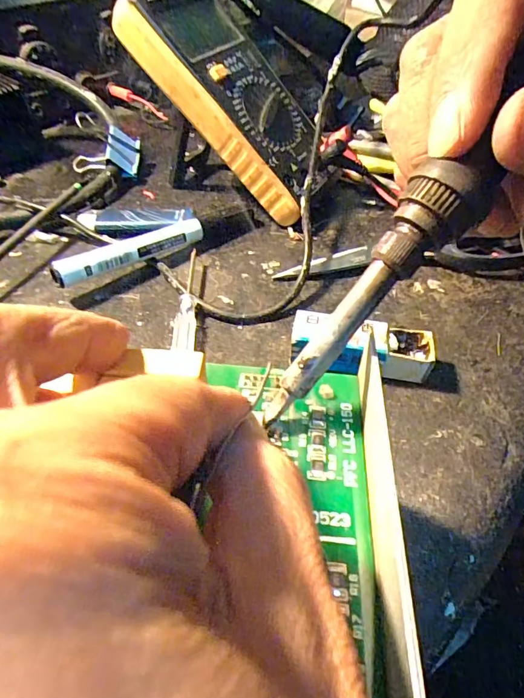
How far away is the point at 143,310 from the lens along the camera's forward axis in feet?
0.84

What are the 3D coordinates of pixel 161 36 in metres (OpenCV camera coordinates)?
(-0.061, -0.191, 0.268)

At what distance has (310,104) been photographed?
43.5 cm

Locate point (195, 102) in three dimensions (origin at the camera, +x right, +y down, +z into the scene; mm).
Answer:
(-43, -158, 281)

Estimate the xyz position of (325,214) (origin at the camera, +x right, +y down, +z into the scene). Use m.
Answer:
(0.048, -0.102, 0.331)

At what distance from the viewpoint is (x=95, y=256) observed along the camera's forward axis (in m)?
0.26

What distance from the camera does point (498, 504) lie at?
0.18 meters

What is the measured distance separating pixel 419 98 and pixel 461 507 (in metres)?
0.15

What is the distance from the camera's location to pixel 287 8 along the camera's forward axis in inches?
13.55

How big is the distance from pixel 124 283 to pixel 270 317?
96 millimetres

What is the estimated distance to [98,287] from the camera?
0.894ft

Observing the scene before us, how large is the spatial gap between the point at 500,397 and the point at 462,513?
6.7cm

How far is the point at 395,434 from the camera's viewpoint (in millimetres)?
200

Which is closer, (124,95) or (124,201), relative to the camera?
(124,201)

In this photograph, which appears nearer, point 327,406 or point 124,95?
point 327,406

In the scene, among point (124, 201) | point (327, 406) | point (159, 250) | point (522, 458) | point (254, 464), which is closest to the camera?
point (254, 464)

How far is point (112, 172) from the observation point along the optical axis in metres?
0.34

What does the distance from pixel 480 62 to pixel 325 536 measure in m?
0.12

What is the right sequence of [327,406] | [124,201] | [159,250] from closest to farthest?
[327,406], [159,250], [124,201]

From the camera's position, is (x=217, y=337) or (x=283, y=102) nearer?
(x=217, y=337)

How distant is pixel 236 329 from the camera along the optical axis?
0.805 feet

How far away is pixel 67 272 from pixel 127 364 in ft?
0.51
